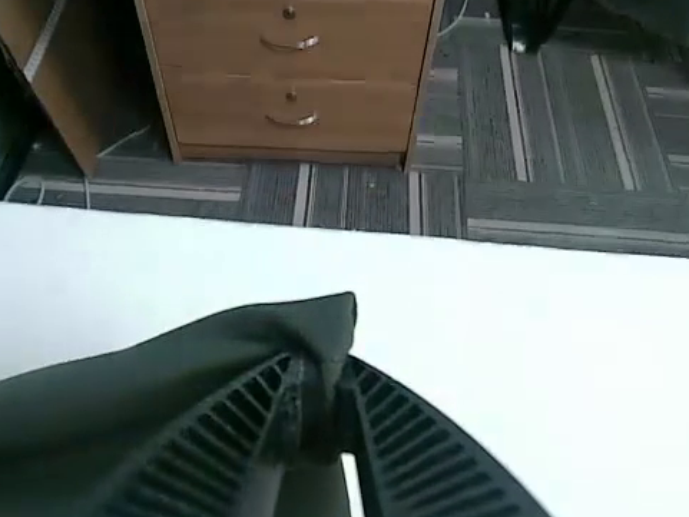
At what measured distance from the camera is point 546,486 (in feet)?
1.076

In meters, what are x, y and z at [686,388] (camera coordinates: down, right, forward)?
(0.074, 0.194, 0.362)

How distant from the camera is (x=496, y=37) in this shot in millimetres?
1926

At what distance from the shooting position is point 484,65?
185.1cm

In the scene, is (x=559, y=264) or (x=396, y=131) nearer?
(x=559, y=264)

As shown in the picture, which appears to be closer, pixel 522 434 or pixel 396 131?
pixel 522 434

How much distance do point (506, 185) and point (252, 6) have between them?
0.722m

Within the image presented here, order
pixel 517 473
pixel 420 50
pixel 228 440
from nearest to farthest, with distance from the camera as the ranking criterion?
pixel 228 440 < pixel 517 473 < pixel 420 50

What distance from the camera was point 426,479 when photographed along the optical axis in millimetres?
93

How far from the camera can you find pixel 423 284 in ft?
1.306

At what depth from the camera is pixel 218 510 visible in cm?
8.9

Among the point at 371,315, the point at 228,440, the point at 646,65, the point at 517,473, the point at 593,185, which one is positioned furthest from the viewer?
the point at 646,65

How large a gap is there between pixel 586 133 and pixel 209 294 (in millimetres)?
1525

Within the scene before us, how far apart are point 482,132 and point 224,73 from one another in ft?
2.236

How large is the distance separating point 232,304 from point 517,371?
0.562 feet

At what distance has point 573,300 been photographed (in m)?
0.395

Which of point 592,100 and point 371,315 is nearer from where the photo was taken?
point 371,315

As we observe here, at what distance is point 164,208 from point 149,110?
353mm

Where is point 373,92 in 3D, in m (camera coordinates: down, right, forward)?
(-0.375, 0.065, 1.468)

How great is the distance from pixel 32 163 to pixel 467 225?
1051mm

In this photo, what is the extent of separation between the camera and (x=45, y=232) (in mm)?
412

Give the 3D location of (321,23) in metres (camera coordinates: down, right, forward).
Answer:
(-0.475, -0.046, 1.323)

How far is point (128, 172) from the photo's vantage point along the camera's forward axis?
1.594 m
